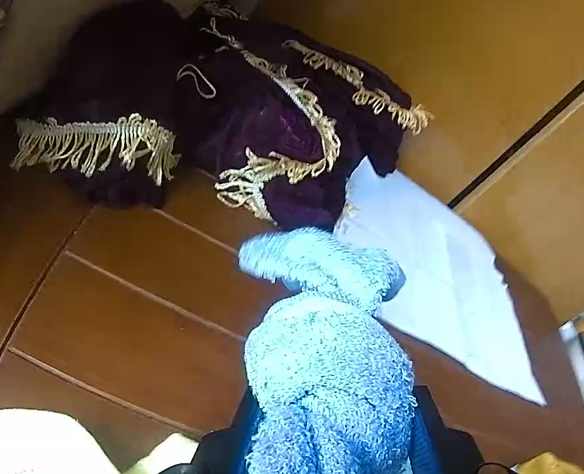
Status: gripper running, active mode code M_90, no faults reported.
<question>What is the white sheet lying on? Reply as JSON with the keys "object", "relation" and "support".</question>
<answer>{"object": "white sheet", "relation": "on", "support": "brown wooden surface"}</answer>
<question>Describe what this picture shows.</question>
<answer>A bunched light blue fuzzy cloth is held above a brown wooden surface, with dark purple fringed fabric and a white sheet lying beyond it.</answer>
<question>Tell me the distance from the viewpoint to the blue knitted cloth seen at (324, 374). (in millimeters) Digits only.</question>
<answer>107</answer>
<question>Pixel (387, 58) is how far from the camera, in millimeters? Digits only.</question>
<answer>465</answer>
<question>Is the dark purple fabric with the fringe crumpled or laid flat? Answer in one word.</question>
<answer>Crumpled</answer>
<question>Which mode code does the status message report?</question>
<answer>The status message reports mode code M_90.</answer>
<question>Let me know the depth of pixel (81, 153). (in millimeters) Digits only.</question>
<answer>215</answer>
